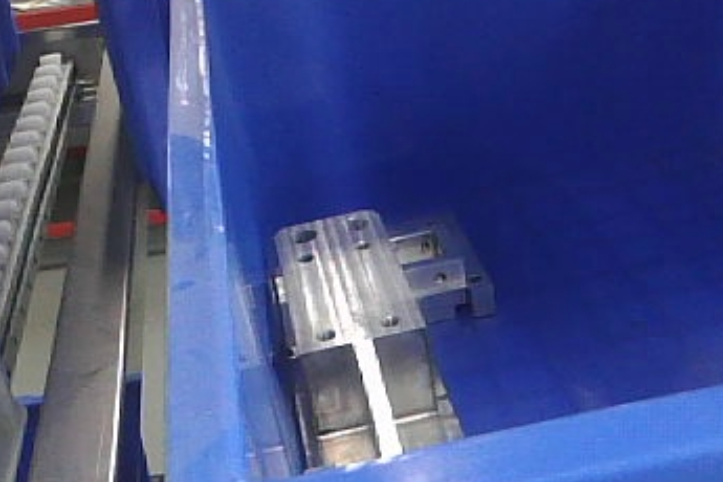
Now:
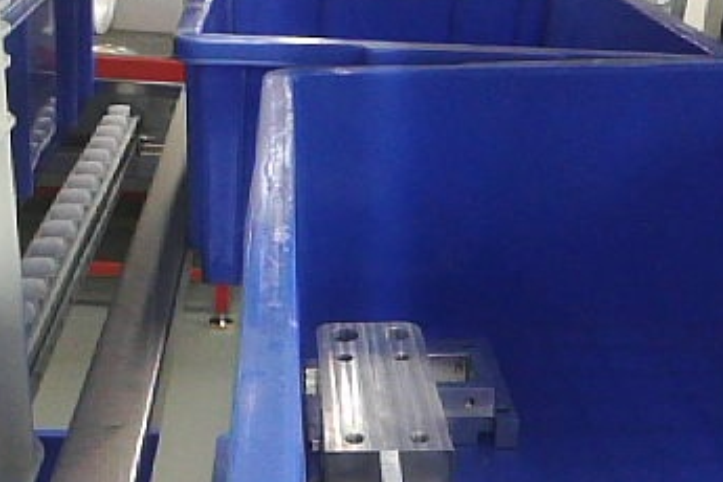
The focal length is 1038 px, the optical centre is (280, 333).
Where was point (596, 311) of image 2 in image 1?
[556, 161]
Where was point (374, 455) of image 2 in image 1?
[348, 348]
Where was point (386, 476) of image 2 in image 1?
[364, 367]
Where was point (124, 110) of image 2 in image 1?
[55, 58]
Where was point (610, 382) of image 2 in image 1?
[582, 229]
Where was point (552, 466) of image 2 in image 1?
[534, 323]
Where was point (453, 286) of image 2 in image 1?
[408, 165]
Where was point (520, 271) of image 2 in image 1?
[472, 136]
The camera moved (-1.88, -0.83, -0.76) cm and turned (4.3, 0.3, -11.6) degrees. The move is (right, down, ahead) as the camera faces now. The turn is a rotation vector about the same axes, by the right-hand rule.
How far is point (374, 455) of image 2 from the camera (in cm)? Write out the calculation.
Match in image 1: (348, 348)
Lens distortion: small
Corrected for the turn = (348, 348) rotated by (-4.3, -0.3, 11.6) degrees = (331, 439)
Shift in x = 331 - 374 = -43 px
Pixels from centre = 331 - 280 = 51 px
Depth = (focal length × move right - pixels from centre × move ahead) / shift = (1038 × (-1.88) - 51 × (-0.76)) / (-43) = (-1951.44 - (-38.76)) / (-43) = -1912.68 / (-43) = 44.5 cm
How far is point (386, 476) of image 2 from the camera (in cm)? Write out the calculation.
Match in image 1: (364, 367)
Lens distortion: small
Corrected for the turn = (364, 367) rotated by (-4.3, -0.3, 11.6) degrees = (343, 461)
Shift in x = 343 - 386 = -43 px
Pixels from centre = 343 - 280 = 63 px
Depth = (focal length × move right - pixels from centre × move ahead) / shift = (1038 × (-1.88) - 63 × (-0.76)) / (-43) = (-1951.44 - (-47.88)) / (-43) = -1903.56 / (-43) = 44.3 cm
